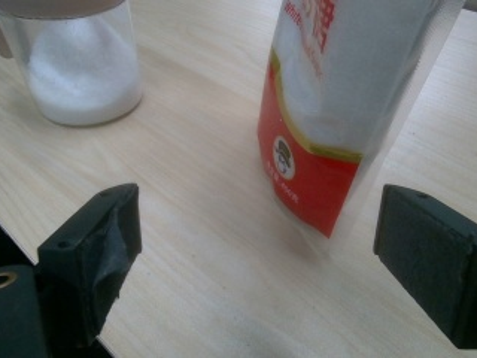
Q: The little white powder seen at (84,78) width?
1. 7.1 centimeters 2. 3.8 centimeters
A: 1
Q: how far the jug seen at (66,38) from the little white powder seen at (84,78)
1. 2.7 centimeters 2. 1.7 centimeters 3. 4.2 centimeters
A: 1
Q: Camera-to-jug seen at (66,38) range?
1. 27.8 centimeters 2. 12.6 centimeters 3. 8.5 centimeters 4. 18.7 centimeters
A: 4
